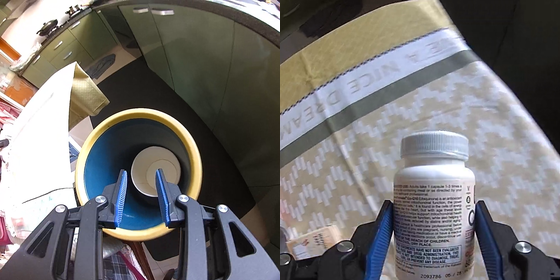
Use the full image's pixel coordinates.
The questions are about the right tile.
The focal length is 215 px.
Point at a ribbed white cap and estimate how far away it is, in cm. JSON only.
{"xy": [435, 145], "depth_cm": 10.8}
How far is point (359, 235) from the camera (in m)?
0.086
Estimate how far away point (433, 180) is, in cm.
10.3
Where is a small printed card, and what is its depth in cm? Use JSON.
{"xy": [314, 238], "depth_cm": 17.9}
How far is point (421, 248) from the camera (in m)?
0.100
